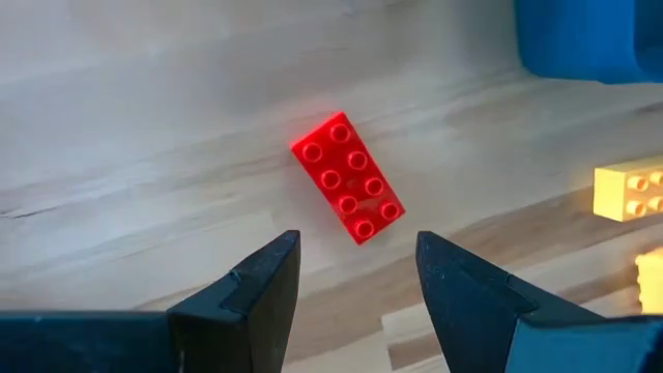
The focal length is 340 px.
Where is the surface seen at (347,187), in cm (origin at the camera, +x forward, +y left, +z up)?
(17.2, -0.7, 0.1)

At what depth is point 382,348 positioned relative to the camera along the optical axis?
0.725 ft

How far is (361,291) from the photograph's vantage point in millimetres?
209

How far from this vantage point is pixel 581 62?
0.494 ft

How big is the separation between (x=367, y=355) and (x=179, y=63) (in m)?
0.205

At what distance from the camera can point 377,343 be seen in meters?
0.220

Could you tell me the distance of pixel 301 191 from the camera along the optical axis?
189 millimetres

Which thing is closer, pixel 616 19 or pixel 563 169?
pixel 616 19

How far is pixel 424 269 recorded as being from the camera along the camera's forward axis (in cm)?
9.8

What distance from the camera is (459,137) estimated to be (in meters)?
0.198

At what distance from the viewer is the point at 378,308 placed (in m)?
0.214

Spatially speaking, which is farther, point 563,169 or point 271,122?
point 563,169

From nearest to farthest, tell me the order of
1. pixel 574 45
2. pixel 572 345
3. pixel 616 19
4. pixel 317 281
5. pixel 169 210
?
pixel 572 345 < pixel 616 19 < pixel 574 45 < pixel 169 210 < pixel 317 281

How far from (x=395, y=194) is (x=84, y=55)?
0.544 ft

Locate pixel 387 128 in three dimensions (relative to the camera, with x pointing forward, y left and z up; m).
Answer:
(0.189, -0.030, 0.034)

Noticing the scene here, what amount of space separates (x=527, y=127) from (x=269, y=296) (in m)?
0.198

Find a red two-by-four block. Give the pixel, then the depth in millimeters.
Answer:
(347, 177), 171 millimeters

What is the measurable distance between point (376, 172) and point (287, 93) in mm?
62
